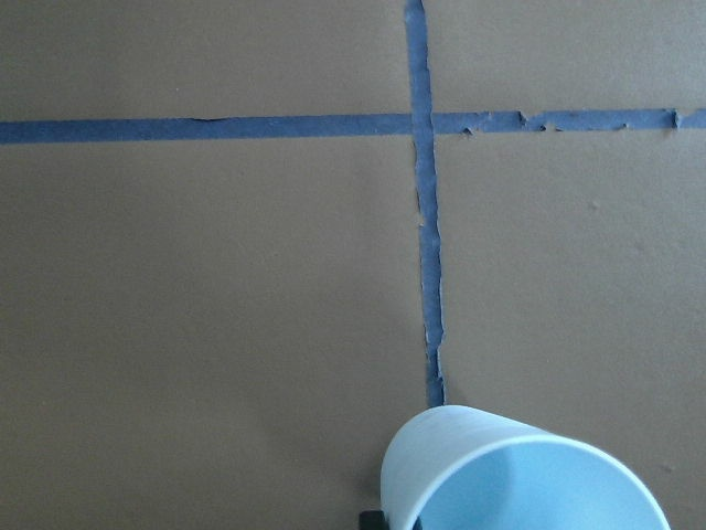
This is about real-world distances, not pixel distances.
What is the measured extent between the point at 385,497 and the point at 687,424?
14.7 centimetres

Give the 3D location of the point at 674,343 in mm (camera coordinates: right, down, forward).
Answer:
(150, 36, 240)

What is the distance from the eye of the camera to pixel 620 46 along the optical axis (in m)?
0.25

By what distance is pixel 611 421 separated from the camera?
23.5cm

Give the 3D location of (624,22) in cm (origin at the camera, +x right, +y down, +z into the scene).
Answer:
(13.2, -11.9, 24.8)

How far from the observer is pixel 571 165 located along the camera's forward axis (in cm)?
24.1

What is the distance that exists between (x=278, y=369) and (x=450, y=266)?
0.09 meters

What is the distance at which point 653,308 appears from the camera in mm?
240

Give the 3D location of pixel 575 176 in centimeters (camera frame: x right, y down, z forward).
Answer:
(10.4, -4.3, 24.0)

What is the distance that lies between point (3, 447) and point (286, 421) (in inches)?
4.60

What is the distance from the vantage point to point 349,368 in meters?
0.23

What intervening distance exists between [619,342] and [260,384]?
0.17 meters

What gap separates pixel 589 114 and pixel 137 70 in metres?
0.21

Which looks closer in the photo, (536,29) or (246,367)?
(246,367)

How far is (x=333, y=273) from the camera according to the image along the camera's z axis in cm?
22.8

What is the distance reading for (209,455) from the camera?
0.22 meters

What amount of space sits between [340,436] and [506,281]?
10.2cm

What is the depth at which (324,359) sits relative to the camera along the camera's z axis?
225mm

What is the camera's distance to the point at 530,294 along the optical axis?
0.23m

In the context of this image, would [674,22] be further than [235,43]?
Yes

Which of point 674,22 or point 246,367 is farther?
point 674,22
